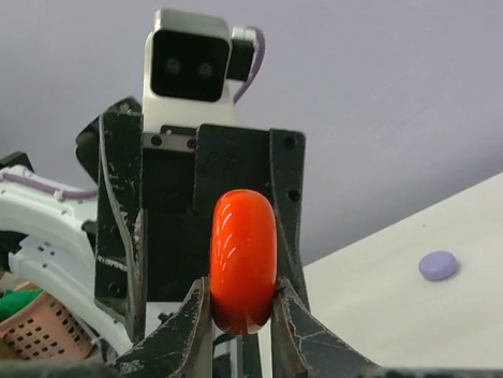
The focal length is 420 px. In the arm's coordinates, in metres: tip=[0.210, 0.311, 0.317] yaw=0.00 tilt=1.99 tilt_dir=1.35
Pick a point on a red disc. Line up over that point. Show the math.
Red disc: at (245, 232)
Going straight down, the gripper lands: below the image
Error right in the image ≈ 0.013 m
Error up in the image ≈ -0.017 m, after correcting for the viewing angle (in raw pixels, the point is above the landing spot)
Image right, in the arm's axes = (cos(yaw), sin(yaw)) = (cos(0.00), sin(0.00)) = (1.000, 0.000)
Image up, in the arm's axes = (-sin(yaw), cos(yaw)) = (0.000, 1.000)
Move = error right × image right + error up × image up = 0.013 × (1.000, 0.000) + (-0.017) × (0.000, 1.000) = (0.013, -0.017) m
Target = tip + move = (0.210, 0.311) + (0.013, -0.017) = (0.223, 0.294) m
Length of the move = √(0.013² + (-0.017)²) = 0.021 m
Lined up before moving (within 0.02 m)? 0.021 ≥ 0.02, so no
